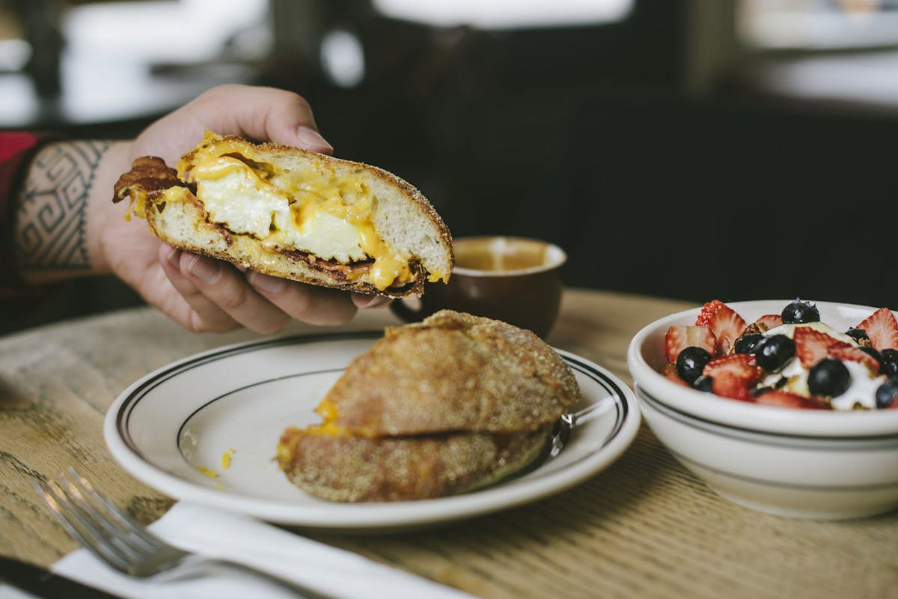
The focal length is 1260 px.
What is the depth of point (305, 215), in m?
0.418
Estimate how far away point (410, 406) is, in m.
0.320
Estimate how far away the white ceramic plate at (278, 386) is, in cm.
35.7
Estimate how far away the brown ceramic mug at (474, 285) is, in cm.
43.7
